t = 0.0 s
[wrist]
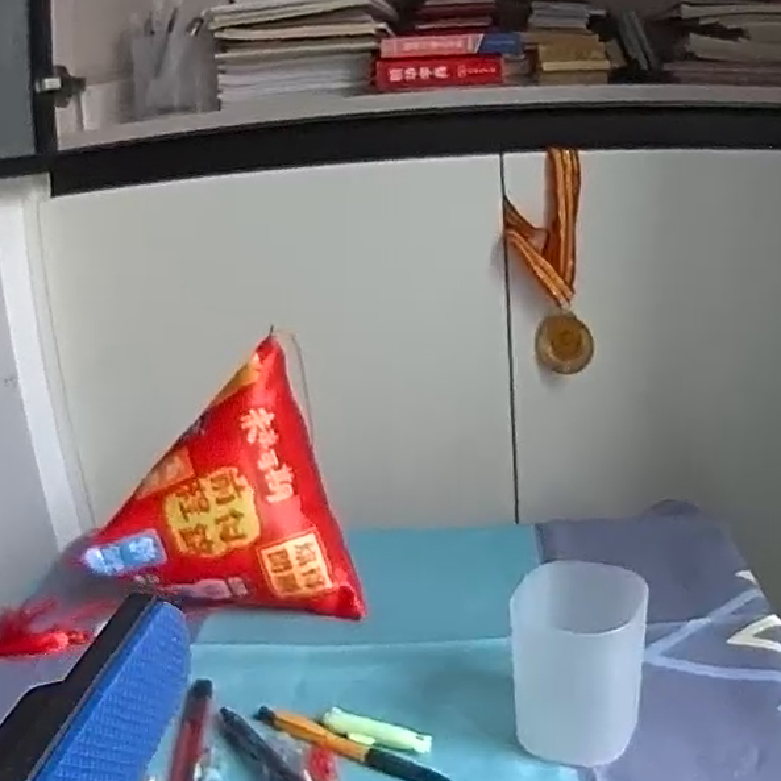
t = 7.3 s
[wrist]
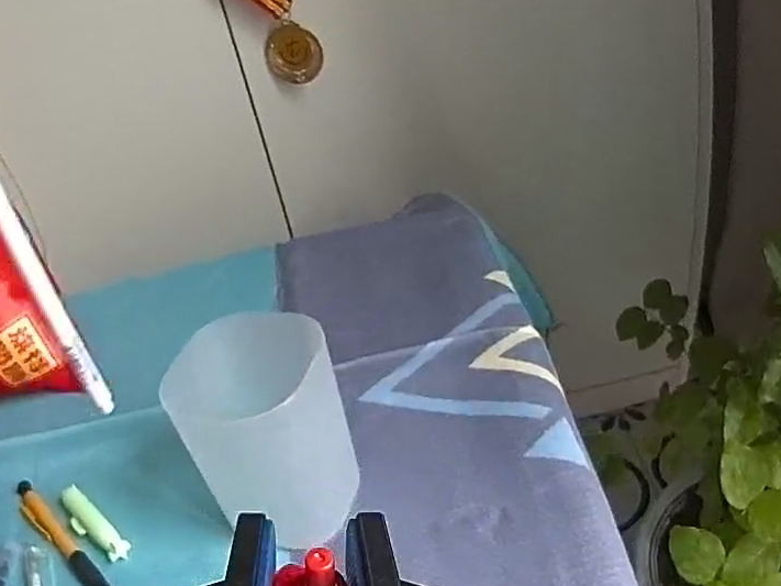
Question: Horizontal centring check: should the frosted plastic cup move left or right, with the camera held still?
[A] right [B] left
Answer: A

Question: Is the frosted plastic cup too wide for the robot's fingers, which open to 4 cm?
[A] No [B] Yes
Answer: B

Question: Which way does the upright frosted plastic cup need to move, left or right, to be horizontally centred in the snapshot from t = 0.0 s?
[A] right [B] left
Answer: B

